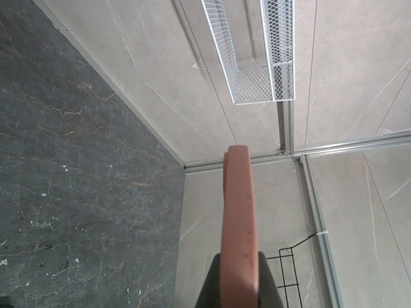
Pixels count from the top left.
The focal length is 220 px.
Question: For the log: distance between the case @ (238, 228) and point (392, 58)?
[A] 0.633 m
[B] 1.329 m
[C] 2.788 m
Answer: A

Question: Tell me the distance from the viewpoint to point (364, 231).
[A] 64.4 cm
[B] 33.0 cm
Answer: A

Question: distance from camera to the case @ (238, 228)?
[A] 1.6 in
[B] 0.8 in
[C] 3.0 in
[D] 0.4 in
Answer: C

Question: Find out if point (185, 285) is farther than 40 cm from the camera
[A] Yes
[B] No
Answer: A

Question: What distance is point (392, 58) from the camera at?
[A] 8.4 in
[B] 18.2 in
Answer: B

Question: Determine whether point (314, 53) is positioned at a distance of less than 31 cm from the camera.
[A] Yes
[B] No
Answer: B

